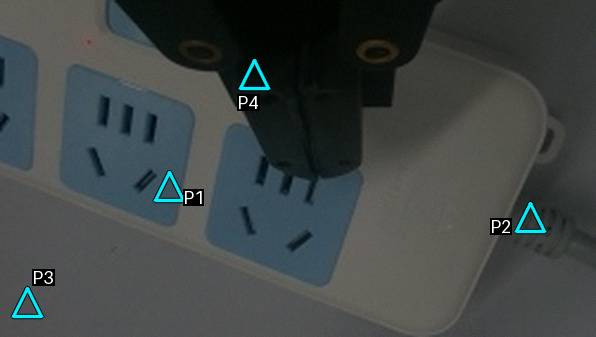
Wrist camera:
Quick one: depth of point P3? Approximately 21.3 centimetres.
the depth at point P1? Around 13.6 centimetres.
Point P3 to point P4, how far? About 17.9 centimetres, straight-line.
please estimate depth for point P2 Somewhere near 12.0 centimetres.
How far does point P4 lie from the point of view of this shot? Around 7.8 centimetres.
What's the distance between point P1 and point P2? They're about 9.1 centimetres apart.
